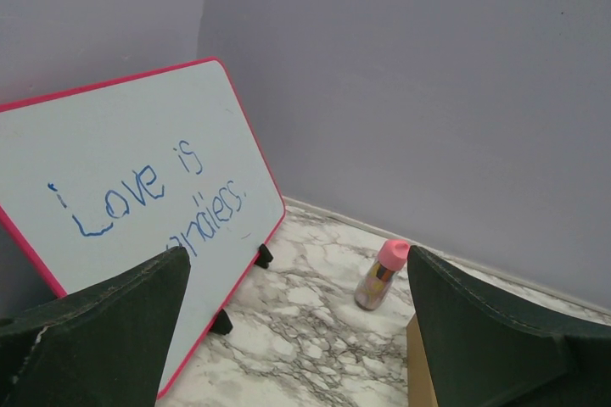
fingertips to the box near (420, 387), forward component along the tool axis only?

0.041 m

how far is the bottle off the gripper centerline, left or right?

0.099 m right

left or right to line up w/ the whiteboard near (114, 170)?

left

What's the approach-axis offset to the bottle from the fingertips?

0.189 m

Work out how far the gripper fingertips are from the pink cap.

0.409 m

How far ahead of the fingertips, in the direction they point, is the whiteboard?

0.190 m

